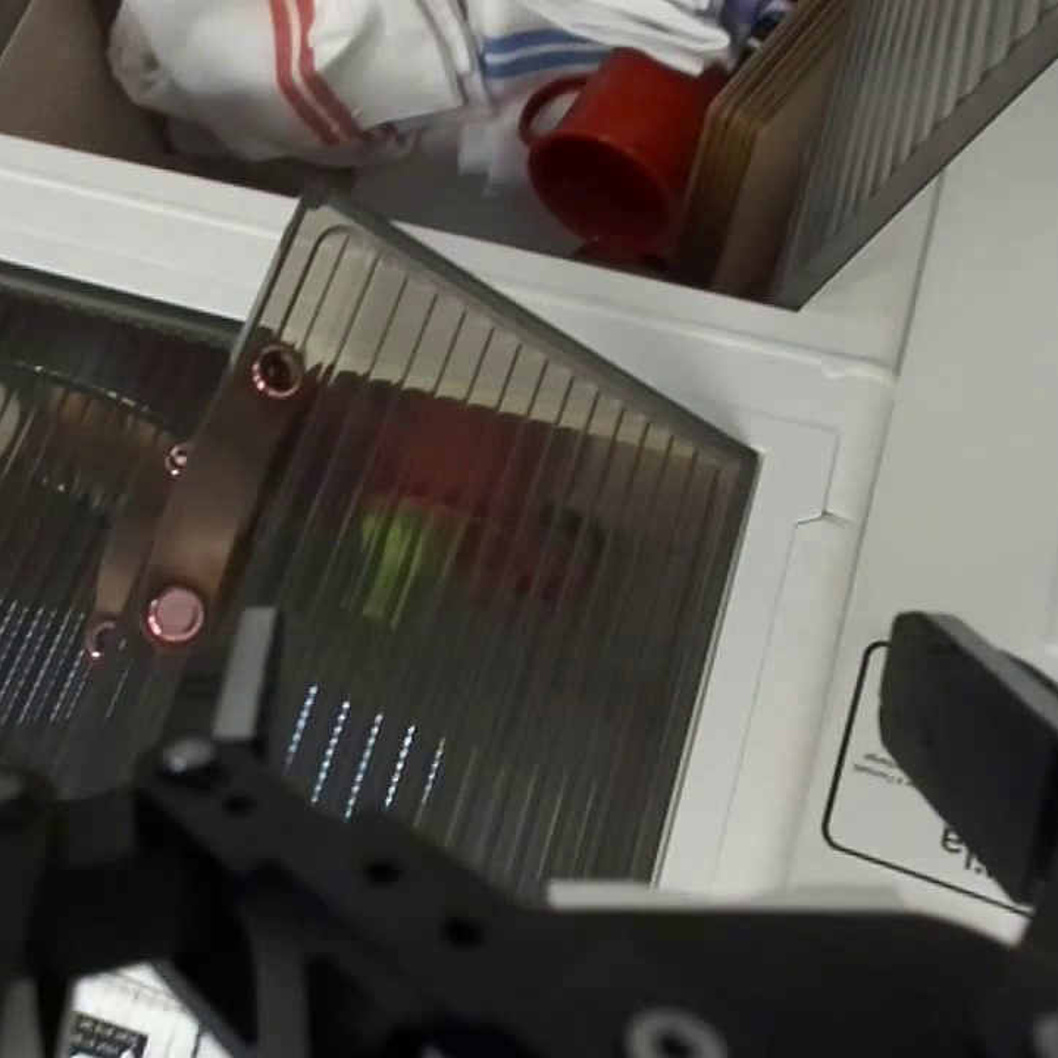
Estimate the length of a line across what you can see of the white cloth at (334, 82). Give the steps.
Physical span ≈ 21.3 cm
Edge pixels: (121, 82), (478, 82)
Span in the image = 478 − 121 = 357 px
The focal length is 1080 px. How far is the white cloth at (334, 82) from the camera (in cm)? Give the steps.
Distance from the camera = focal length × physical span / span in the image = 1080 × 21.3 / 357 = 64.4 cm
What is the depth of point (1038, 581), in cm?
58.1
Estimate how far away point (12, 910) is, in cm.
9.3
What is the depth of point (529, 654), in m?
0.421
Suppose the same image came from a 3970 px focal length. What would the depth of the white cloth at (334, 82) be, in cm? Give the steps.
Distance from the camera = focal length × physical span / span in the image = 3970 × 21.3 / 357 = 236.9 cm
